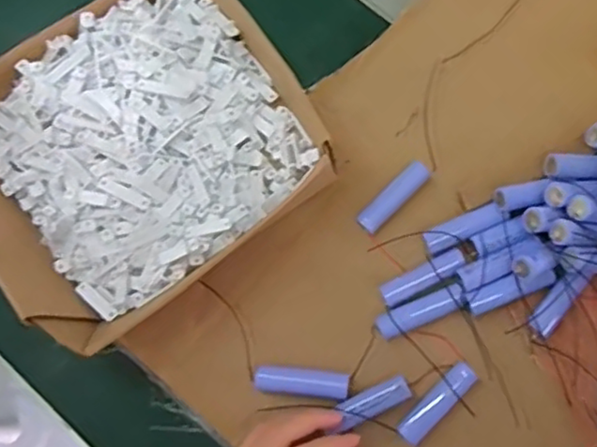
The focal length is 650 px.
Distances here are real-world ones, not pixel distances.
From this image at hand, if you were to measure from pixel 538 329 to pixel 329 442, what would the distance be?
159 mm

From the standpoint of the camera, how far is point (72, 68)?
0.51m

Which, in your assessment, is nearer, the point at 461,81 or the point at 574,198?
the point at 574,198

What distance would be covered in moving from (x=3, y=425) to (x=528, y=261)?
96.9 centimetres

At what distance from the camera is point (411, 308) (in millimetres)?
463

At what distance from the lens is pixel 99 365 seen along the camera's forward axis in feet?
1.78

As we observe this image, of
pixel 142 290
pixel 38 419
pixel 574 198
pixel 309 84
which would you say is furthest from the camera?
pixel 38 419

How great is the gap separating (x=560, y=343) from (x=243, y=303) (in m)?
0.23

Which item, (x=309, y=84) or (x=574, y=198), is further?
(x=309, y=84)

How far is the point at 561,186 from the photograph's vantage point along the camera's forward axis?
0.42 meters

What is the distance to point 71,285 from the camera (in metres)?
0.50

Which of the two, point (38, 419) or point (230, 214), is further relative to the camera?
point (38, 419)

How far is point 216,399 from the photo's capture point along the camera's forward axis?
491mm

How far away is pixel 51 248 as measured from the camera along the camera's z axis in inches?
19.92

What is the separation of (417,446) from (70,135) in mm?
333

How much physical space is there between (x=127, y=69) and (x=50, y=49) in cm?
6.1

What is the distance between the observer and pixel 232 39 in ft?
1.68

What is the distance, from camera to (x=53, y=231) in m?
0.50

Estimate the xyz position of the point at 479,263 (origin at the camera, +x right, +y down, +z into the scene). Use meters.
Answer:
(0.132, 0.029, 0.453)

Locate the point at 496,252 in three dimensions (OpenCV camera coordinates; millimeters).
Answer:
(144, 21, 452)

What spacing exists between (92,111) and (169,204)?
8.7cm

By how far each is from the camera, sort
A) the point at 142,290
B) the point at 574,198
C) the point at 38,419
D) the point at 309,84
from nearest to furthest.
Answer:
the point at 574,198 < the point at 142,290 < the point at 309,84 < the point at 38,419

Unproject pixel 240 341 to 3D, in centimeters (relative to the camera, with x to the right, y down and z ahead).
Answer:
(-3.9, 8.7, 49.6)
